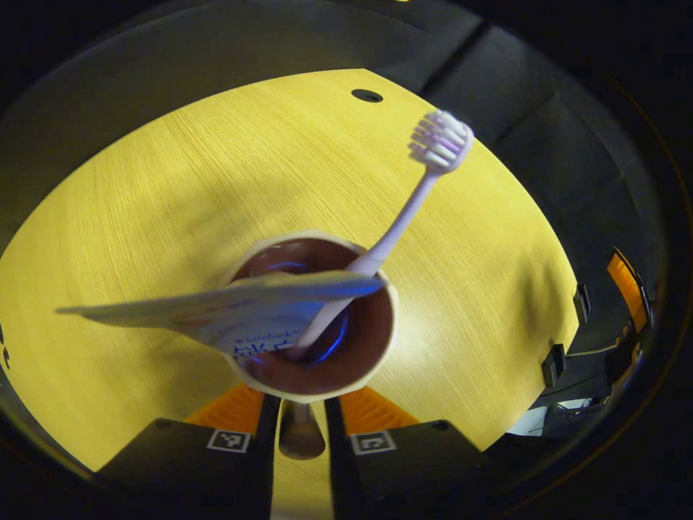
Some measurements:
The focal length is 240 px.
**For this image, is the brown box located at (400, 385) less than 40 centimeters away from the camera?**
Not in this picture.

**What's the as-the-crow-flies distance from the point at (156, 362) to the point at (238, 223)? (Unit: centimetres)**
16.4

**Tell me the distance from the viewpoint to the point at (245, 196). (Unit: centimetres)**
20.4

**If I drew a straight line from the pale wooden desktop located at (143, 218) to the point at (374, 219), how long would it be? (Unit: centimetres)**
23.5

